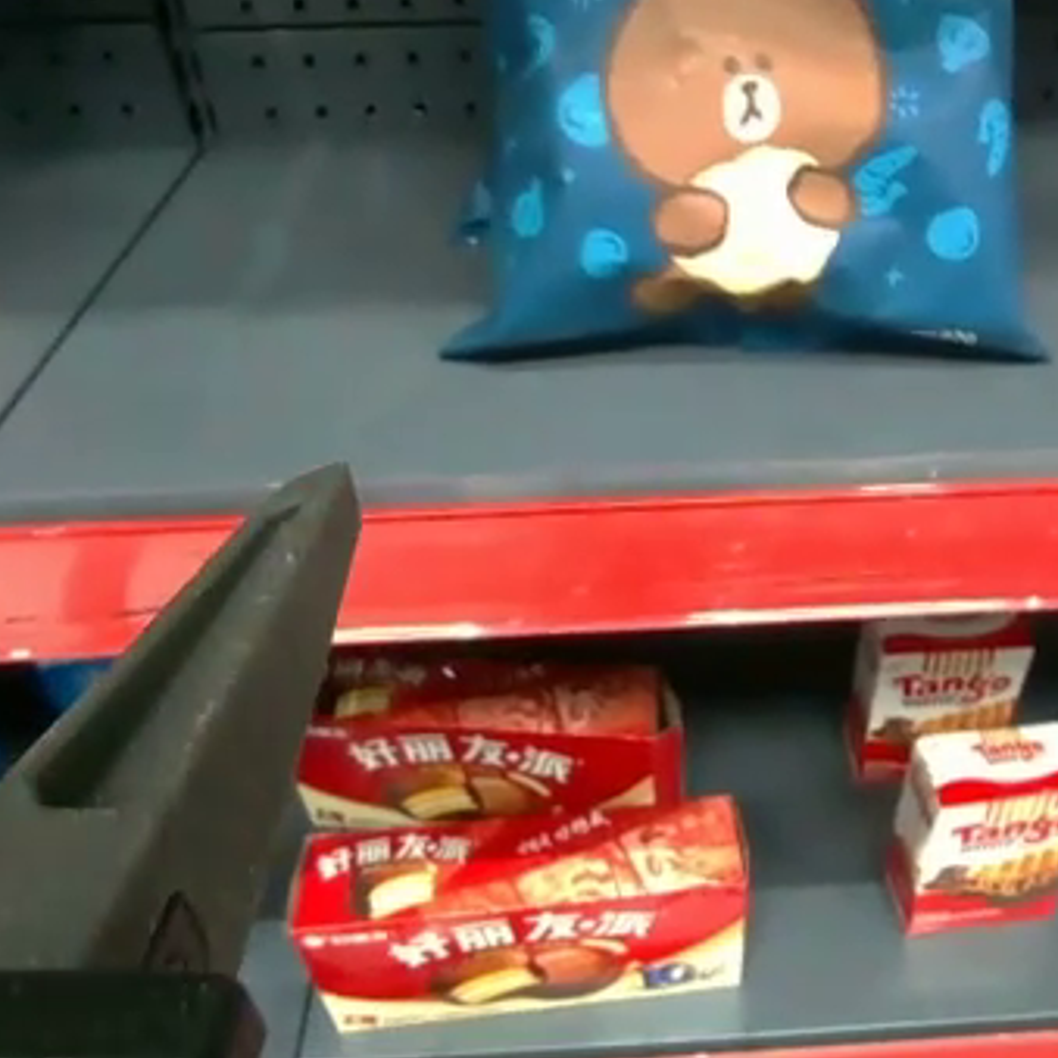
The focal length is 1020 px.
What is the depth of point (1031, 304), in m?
0.40
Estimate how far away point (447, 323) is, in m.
0.38
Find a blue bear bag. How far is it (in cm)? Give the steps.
Position in the image: (744, 191)
Edge pixels: (491, 165), (1012, 165)
Apparent size = 1012 - 491 = 521 px
True size: about 17.4 cm
Distance = focal length * true size / apparent size = 1020 * 17.4 / 521 = 34.1 cm
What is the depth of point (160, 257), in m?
0.42
